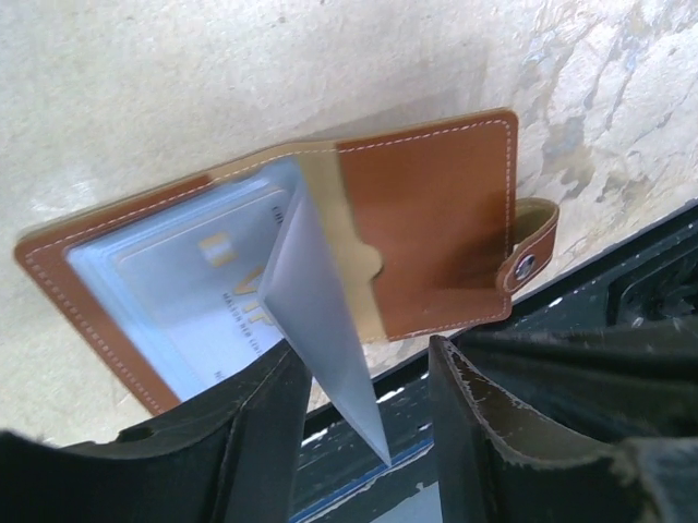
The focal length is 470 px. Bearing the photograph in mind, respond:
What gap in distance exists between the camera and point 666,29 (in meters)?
0.194

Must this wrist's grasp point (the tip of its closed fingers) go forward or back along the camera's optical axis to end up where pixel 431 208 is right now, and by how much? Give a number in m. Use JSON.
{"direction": "forward", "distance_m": 0.023}

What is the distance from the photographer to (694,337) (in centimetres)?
12.2

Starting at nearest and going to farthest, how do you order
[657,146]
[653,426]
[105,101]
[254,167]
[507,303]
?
[653,426]
[105,101]
[254,167]
[507,303]
[657,146]

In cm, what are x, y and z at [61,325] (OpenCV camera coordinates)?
(-9.3, 2.1, 16.1)

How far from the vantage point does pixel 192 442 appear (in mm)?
68

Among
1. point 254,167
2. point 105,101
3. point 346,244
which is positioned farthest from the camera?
point 346,244

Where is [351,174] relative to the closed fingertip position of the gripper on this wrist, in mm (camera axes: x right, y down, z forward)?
(-5, -55, 10)

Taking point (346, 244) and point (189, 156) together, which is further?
point (346, 244)

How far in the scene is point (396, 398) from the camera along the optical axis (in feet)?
0.832

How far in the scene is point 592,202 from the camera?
0.238 m

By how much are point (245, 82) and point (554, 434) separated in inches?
4.90

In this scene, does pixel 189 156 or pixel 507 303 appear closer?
pixel 189 156

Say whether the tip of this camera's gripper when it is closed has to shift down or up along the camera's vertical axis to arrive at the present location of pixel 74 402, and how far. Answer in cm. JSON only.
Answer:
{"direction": "down", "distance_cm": 2.6}

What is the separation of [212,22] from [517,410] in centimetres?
12.4

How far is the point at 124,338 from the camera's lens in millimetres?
160

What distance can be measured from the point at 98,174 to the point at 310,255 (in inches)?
2.52

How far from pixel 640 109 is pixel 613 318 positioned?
144mm

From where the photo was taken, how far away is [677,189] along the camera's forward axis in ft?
0.869

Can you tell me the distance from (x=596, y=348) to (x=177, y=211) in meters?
0.134

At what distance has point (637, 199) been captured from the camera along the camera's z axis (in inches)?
10.01

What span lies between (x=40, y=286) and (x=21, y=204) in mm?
24

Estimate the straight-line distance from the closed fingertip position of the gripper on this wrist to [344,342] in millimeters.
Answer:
19

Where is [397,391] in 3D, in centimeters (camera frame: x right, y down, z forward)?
(2.7, 7.0, 25.1)

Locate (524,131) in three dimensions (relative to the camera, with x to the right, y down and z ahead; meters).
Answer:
(0.075, -0.056, 0.193)

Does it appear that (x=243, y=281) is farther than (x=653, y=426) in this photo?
Yes

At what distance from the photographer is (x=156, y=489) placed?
53 millimetres
